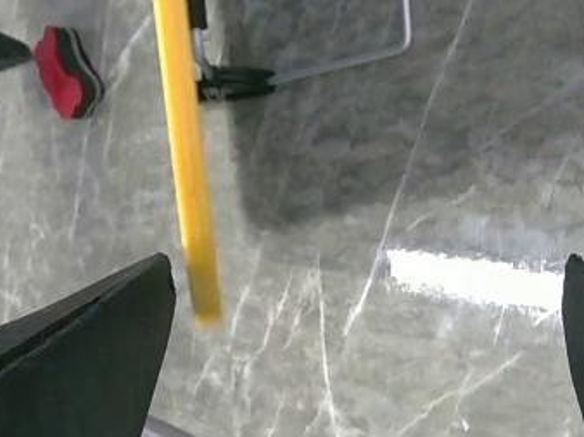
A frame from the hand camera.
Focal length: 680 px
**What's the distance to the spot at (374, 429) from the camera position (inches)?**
I'd say 14.9 inches.

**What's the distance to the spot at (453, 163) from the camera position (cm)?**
The camera is 32.2 centimetres from the spot at (453, 163).

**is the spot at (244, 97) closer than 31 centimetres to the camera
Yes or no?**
no

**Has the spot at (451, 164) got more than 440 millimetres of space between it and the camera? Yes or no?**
no

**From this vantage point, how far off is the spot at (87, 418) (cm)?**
11.5 centimetres or so.

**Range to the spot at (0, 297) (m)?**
I'd estimate 0.688 metres.

